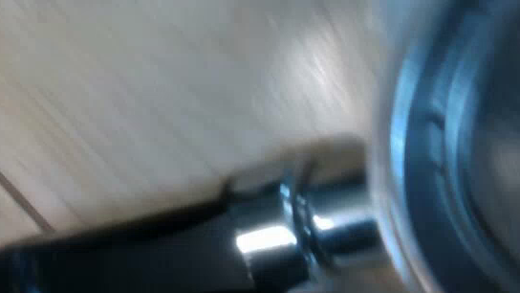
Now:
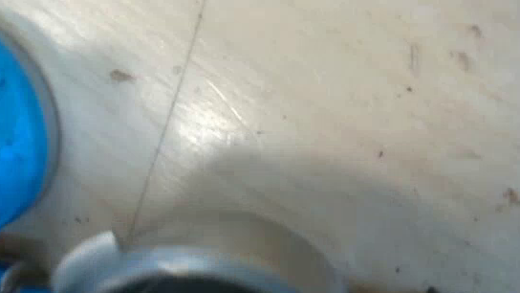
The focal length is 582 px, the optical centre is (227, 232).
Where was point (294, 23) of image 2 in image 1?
out of view
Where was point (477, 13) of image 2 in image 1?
out of view
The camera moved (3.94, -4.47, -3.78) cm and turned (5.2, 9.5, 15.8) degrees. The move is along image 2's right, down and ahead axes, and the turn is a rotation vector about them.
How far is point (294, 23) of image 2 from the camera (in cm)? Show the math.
In image 1: out of view, so can't triangulate
Depth ≈ 10.9 cm
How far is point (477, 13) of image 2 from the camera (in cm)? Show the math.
In image 1: out of view, so can't triangulate
Depth ≈ 10.1 cm
